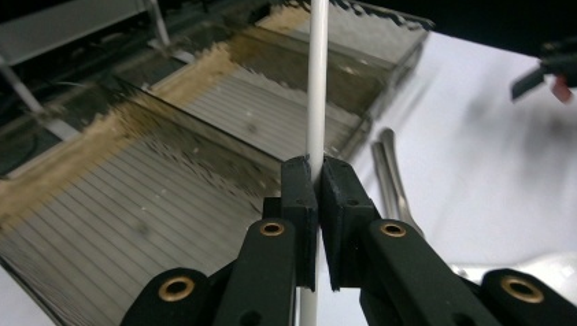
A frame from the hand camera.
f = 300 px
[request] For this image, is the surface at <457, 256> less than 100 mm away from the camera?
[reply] no
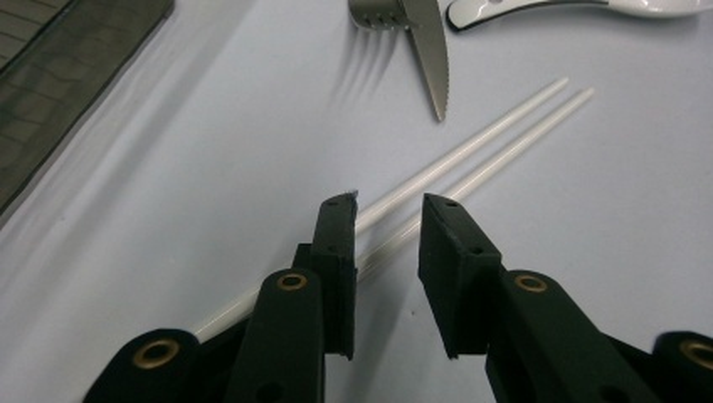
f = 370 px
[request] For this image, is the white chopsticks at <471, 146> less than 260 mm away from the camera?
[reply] yes
